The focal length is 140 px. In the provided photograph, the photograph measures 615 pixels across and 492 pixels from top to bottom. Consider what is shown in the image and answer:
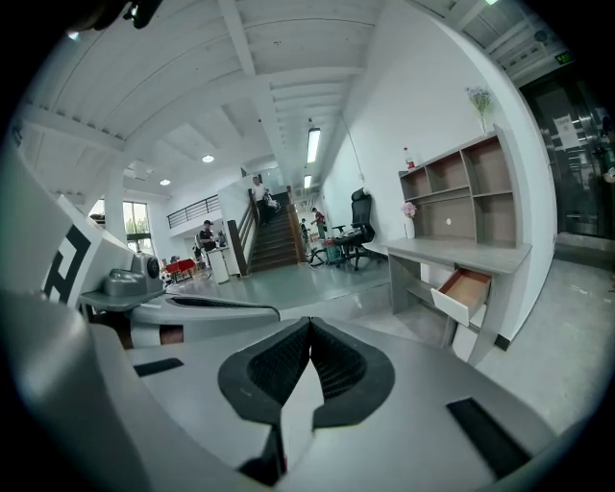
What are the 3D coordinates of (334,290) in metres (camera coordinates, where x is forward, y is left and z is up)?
(1.547, -0.253, -0.430)

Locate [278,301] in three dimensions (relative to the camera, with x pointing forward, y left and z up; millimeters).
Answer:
(1593, 387, -572)

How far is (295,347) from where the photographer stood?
8.5 cm

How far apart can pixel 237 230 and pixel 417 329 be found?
350.9 centimetres

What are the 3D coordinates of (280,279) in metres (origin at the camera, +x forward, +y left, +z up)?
(2.406, 0.539, -0.470)

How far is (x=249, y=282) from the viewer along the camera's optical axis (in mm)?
2541

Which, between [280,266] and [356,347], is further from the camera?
[280,266]

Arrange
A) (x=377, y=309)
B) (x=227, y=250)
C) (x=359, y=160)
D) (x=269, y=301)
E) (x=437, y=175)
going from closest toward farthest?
1. (x=437, y=175)
2. (x=377, y=309)
3. (x=269, y=301)
4. (x=359, y=160)
5. (x=227, y=250)

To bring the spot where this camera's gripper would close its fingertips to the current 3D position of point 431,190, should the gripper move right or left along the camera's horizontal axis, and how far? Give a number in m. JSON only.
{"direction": "right", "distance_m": 0.873}

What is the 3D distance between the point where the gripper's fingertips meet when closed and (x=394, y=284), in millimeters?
1349

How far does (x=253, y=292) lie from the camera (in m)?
2.043

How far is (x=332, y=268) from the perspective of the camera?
91.33 inches

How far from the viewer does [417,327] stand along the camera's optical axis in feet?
3.326

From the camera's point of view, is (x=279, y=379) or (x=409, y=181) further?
(x=409, y=181)

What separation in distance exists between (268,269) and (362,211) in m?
2.339

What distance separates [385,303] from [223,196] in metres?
3.669

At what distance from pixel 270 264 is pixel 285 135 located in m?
2.748

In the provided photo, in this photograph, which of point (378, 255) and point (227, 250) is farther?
point (227, 250)

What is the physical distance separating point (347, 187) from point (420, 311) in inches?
98.69

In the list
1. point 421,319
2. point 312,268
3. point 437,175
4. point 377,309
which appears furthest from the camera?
point 312,268

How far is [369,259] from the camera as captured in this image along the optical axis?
90.32 inches

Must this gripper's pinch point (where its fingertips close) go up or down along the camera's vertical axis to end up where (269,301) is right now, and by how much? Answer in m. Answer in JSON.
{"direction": "down", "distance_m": 0.544}

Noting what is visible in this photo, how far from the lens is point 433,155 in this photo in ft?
2.580

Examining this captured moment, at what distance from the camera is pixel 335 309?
1383 millimetres

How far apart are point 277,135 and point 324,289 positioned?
2672 millimetres

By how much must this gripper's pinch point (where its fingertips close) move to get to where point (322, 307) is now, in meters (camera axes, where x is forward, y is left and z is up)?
(1.266, -0.111, -0.494)

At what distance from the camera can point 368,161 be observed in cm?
175.1
